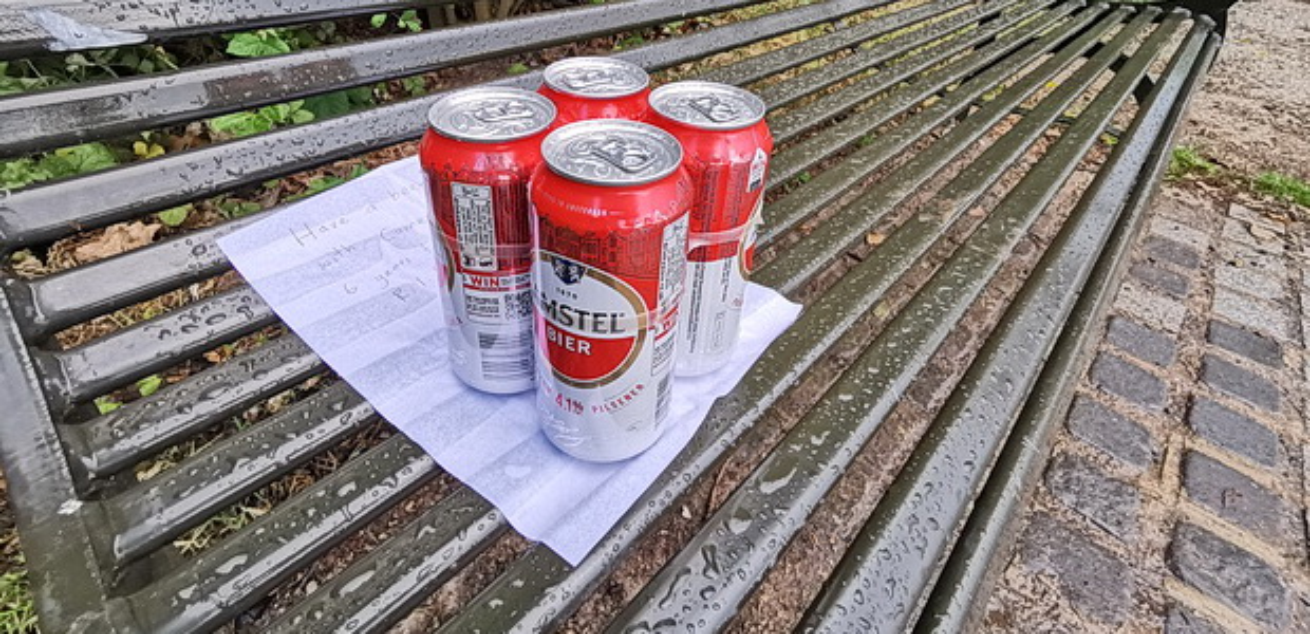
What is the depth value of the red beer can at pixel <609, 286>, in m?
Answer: 0.353 m
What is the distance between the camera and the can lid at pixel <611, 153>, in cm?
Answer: 36.7 cm
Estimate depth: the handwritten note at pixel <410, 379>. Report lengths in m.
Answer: 0.451 m
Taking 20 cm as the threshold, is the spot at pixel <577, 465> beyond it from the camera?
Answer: yes
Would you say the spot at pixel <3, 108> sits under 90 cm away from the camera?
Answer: yes
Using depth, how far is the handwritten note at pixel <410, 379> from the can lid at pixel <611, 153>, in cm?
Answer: 17.1 cm
